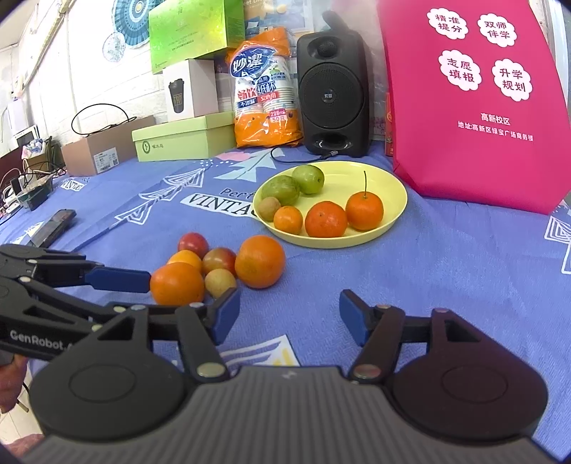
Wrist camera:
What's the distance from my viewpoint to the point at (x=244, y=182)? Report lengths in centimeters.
41.6
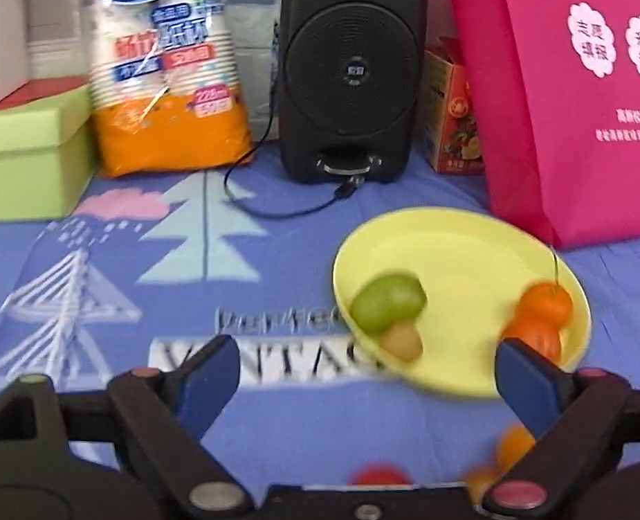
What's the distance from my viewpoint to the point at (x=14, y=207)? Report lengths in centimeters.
38.4
